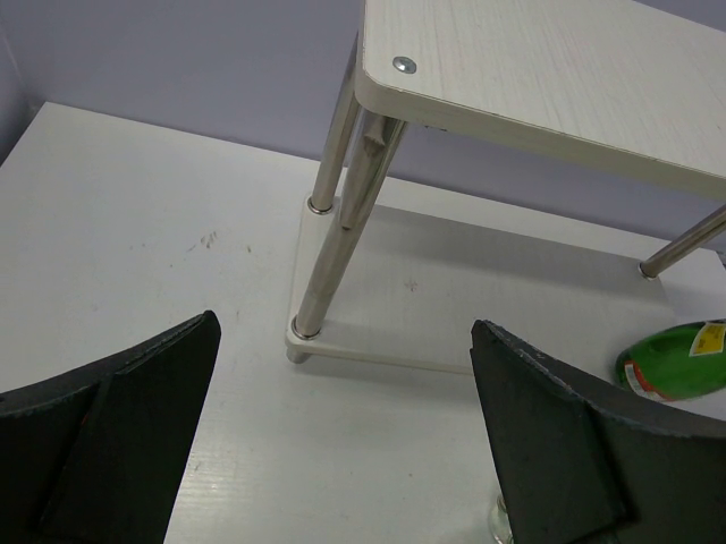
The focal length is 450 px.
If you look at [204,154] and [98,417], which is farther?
[204,154]

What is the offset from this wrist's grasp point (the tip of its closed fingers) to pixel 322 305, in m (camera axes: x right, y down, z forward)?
(-0.027, 0.008, 0.231)

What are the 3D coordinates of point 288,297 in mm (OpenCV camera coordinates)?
(-85, 26, 519)

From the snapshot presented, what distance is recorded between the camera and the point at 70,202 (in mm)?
511

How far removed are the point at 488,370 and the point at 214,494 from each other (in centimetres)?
35.8

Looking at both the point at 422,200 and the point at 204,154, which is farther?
the point at 422,200

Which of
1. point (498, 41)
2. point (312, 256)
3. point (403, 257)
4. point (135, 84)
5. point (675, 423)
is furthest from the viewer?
point (135, 84)

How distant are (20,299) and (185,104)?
30.7 cm

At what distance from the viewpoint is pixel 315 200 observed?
0.502 m

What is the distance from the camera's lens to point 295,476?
16.57 inches

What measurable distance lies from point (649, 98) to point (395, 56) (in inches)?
6.30

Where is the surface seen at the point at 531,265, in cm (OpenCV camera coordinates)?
(21.5, -1.2, 55.9)

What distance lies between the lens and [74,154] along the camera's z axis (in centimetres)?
54.6

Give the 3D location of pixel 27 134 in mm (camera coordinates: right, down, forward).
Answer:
(-414, -175, 545)

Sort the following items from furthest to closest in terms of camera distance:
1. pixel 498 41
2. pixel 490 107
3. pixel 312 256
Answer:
pixel 312 256
pixel 498 41
pixel 490 107

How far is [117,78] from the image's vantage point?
0.552 meters

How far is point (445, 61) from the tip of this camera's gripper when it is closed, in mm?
147

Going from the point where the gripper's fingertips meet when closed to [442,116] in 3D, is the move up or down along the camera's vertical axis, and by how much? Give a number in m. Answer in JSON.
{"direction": "up", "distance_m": 0.090}

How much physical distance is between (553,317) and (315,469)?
319 mm

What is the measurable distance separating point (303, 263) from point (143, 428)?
37.6 centimetres

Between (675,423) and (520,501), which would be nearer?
(675,423)

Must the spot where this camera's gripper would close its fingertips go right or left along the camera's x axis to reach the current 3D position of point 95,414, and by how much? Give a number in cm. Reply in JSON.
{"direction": "left", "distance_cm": 4.4}

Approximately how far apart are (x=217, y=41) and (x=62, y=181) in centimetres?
24.7

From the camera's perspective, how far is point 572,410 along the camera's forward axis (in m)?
0.079

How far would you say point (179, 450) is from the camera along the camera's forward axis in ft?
0.396

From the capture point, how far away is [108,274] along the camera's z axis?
0.478 m

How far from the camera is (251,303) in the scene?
50.4cm
